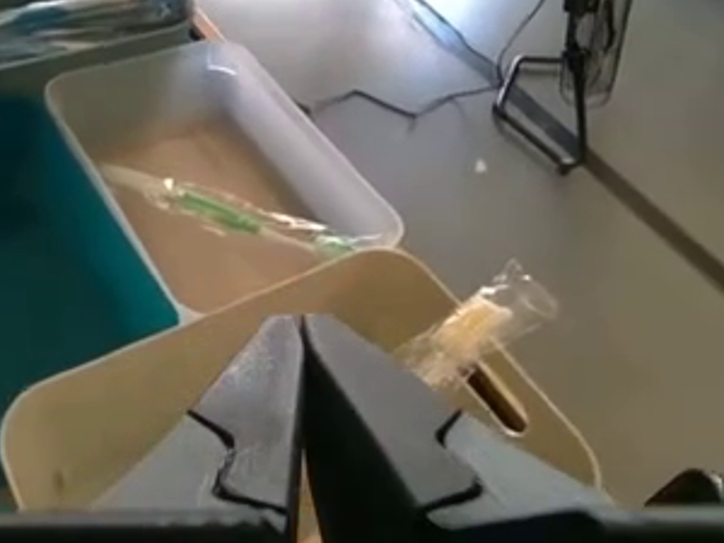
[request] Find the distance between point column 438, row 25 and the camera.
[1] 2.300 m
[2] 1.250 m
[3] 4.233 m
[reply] [1] 2.300 m
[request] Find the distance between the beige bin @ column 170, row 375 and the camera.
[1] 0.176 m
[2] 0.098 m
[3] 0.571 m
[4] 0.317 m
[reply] [4] 0.317 m
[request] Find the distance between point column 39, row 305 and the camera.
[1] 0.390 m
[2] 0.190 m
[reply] [1] 0.390 m
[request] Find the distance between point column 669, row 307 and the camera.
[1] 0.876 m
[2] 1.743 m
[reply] [2] 1.743 m
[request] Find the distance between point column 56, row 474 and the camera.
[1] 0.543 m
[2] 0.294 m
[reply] [2] 0.294 m
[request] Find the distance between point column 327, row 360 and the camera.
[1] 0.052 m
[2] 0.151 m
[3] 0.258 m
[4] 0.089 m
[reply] [4] 0.089 m
